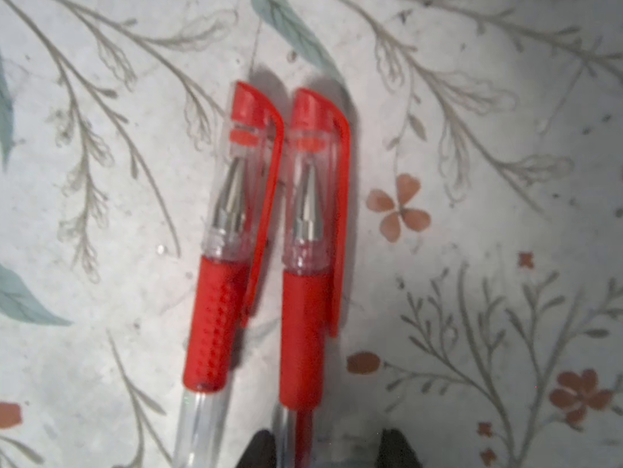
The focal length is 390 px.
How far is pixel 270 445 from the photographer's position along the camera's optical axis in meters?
0.089

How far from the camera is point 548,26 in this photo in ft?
0.258

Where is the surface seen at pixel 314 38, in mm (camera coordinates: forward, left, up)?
(87, -1, 41)

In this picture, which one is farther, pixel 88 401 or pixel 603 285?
pixel 88 401

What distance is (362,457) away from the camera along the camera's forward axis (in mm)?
96

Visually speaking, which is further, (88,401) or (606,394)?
(88,401)

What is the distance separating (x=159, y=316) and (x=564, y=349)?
9.7 centimetres

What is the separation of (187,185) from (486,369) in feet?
0.268

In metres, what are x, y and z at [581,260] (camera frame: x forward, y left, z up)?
(0.082, -0.060, -0.005)

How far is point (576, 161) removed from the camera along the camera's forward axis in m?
0.080

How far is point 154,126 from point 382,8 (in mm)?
59

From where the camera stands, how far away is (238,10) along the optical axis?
89mm

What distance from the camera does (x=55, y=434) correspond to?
0.358 ft

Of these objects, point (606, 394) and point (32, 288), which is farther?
point (32, 288)

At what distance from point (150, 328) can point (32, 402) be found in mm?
41

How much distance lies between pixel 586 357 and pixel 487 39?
70 mm

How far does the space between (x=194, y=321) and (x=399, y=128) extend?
0.204 feet

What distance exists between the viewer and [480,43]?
0.081 m

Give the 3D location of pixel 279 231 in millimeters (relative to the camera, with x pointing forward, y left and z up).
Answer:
(92, 7, 1)

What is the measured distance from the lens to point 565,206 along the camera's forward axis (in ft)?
0.268

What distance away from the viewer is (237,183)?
0.088 m
